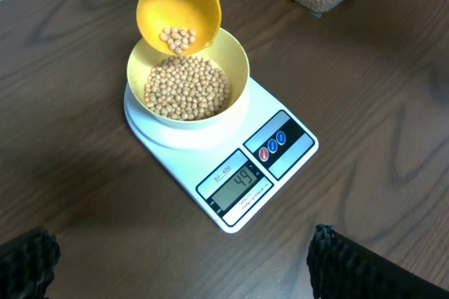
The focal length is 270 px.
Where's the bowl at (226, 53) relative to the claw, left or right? Right
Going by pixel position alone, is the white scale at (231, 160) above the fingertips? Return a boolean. True
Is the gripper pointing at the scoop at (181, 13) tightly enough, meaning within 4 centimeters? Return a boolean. False
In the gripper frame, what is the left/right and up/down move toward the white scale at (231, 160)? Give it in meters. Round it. Right 0.05 meters; down 0.07 meters
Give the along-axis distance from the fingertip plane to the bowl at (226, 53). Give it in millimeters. 236 millimeters
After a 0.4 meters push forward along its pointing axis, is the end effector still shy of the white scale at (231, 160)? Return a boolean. False
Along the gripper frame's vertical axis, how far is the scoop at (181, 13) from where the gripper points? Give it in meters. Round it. Up 0.08 meters
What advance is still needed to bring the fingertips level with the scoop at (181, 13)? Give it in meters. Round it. 0.18 meters
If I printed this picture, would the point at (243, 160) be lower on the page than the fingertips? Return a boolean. False
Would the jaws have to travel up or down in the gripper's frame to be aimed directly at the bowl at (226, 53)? Up
